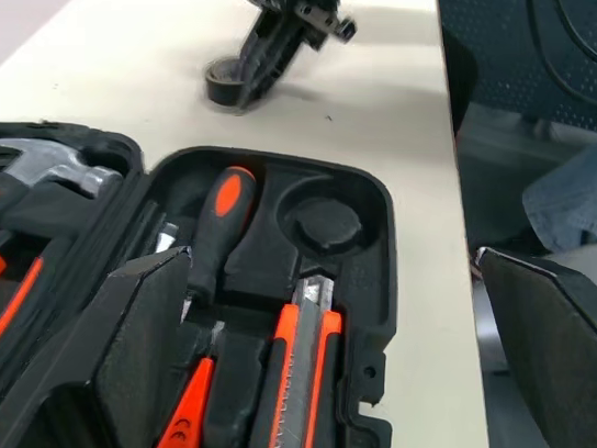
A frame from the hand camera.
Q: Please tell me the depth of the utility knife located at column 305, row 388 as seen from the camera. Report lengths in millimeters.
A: 177 mm.
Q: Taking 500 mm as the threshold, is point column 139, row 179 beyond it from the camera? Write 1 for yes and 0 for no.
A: 0
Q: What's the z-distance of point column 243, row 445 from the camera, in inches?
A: 6 in.
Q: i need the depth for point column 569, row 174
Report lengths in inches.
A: 31 in.
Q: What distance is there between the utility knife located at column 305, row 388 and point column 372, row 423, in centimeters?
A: 3 cm.
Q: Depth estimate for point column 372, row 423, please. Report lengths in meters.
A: 0.16 m.
